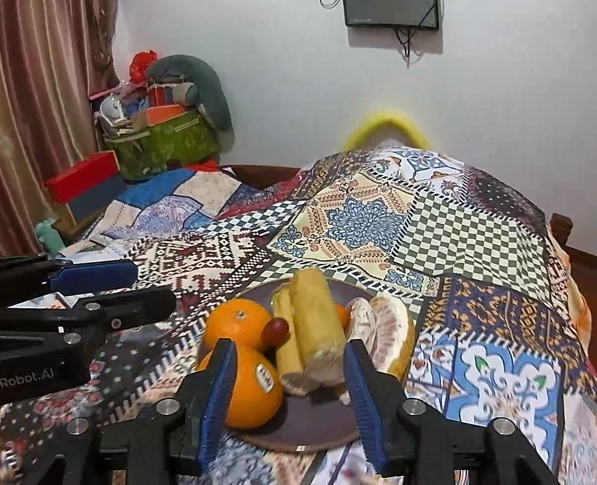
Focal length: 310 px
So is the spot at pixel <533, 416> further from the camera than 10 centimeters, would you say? yes
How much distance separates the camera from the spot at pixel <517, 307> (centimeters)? From where the picture was taken, the spot at pixel <517, 307> is about 32.0 centimeters away.
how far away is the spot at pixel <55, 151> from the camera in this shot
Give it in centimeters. The distance from the camera to the spot at pixel <55, 151> is 132.9 centimeters.
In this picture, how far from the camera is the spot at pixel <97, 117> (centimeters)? The depth of the spot at pixel <97, 117> is 149.9 centimeters.
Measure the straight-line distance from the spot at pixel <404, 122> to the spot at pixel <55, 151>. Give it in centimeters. The 3D distance between the spot at pixel <404, 122> and the spot at pixel <55, 151> comes to 186.5 centimeters.
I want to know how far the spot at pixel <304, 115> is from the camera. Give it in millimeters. The spot at pixel <304, 115> lies at roughly 1486 millimeters from the camera.
